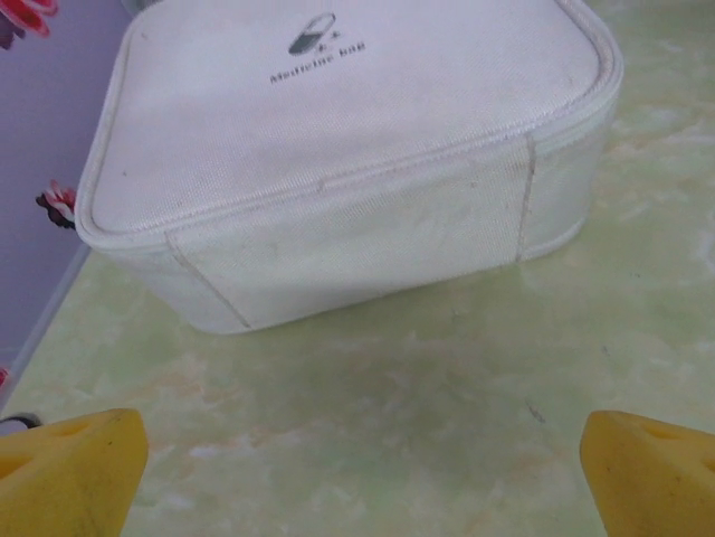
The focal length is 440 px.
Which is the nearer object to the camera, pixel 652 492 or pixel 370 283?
pixel 652 492

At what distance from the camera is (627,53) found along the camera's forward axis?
12.09 inches

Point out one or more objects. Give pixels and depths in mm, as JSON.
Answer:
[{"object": "white box", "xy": [335, 168], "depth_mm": 180}]

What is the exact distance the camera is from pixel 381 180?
0.177 metres

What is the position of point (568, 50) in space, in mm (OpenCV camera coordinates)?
(89, -92, 184)

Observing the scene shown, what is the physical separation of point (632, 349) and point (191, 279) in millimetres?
209

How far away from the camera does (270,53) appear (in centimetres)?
23.9

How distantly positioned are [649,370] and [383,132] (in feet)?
0.522

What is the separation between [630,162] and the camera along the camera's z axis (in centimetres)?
25.7

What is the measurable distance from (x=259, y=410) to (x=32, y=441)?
0.527 feet

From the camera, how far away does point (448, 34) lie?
0.209 meters

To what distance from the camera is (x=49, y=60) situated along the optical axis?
0.366 meters

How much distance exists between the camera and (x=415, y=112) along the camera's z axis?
186 mm

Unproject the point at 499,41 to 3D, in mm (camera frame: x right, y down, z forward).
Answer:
(64, -102, 197)

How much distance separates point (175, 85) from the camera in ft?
0.794

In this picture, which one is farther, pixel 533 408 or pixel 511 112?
pixel 533 408

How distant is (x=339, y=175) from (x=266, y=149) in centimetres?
4.0
